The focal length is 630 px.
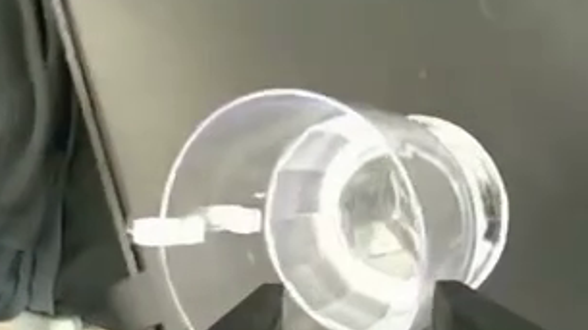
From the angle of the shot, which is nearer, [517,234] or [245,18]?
[517,234]

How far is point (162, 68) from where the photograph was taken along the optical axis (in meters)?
0.280

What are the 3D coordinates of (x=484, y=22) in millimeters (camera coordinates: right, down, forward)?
(61, -46, 201)

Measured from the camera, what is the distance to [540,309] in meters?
0.196

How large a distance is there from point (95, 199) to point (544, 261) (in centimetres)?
52.5

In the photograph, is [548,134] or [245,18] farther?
[245,18]

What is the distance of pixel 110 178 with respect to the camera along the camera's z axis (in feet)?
1.003

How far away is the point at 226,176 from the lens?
174 millimetres

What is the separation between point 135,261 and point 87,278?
407 mm

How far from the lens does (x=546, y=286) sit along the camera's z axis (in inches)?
7.65

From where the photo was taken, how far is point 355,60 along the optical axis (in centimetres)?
22.8

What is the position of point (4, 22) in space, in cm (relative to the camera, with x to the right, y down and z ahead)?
(-27.2, -13.4, 59.1)

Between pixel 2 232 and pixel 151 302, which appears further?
pixel 2 232

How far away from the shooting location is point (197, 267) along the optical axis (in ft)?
0.588

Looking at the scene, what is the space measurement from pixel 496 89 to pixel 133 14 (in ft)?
0.551

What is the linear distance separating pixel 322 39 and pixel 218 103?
0.055m

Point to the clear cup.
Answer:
[334, 236]

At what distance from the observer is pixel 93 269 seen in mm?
663
